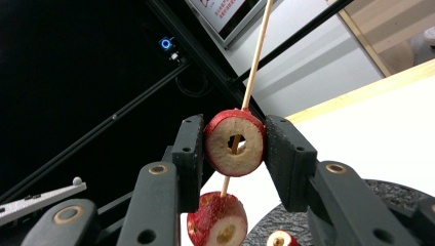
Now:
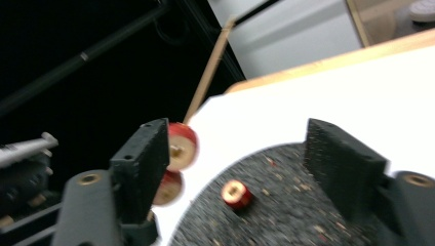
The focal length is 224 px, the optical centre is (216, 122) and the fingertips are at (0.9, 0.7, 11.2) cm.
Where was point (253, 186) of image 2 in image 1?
[300, 234]
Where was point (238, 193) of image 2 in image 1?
[284, 245]
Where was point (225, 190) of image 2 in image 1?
[269, 242]
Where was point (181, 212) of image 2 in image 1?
out of view
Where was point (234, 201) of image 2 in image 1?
out of view
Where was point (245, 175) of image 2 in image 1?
[290, 224]
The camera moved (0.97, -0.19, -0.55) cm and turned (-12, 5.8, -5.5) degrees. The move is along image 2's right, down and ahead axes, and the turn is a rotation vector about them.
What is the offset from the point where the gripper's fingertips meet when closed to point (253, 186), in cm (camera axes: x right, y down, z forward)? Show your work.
Match in image 1: (300, 234)
Lens distortion: small
Corrected for the turn = (300, 234) rotated by (12, -5.8, 5.5) degrees = (262, 184)
Parallax in x = 262 - 253 = 9 px, too small to triangulate
Depth ~ 25.2 cm
Right of the camera = (x - centre x) * depth / focal length = (253 - 216) * 25.2 / 224 = 4.2 cm
Down from the camera = (y - centre y) * depth / focal length = (186 - 122) * 25.2 / 224 = 7.2 cm
Offset = (right, down, depth) - fingertips = (4.2, 7.2, 25.2) - (0.9, 0.7, 11.2) = (3.3, 6.5, 14.0) cm
Between the fingers? no
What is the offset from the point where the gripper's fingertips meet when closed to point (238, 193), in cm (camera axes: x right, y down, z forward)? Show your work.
Match in image 1: (284, 245)
Lens distortion: small
Corrected for the turn = (284, 245) rotated by (12, -5.8, 5.5) degrees = (247, 192)
Parallax in x = 247 - 238 = 9 px, too small to triangulate
Depth ~ 23.5 cm
Right of the camera = (x - centre x) * depth / focal length = (238 - 216) * 23.5 / 224 = 2.3 cm
Down from the camera = (y - centre y) * depth / focal length = (193 - 122) * 23.5 / 224 = 7.4 cm
Offset = (right, down, depth) - fingertips = (2.3, 7.4, 23.5) - (0.9, 0.7, 11.2) = (1.4, 6.7, 12.3) cm
Between the fingers? no
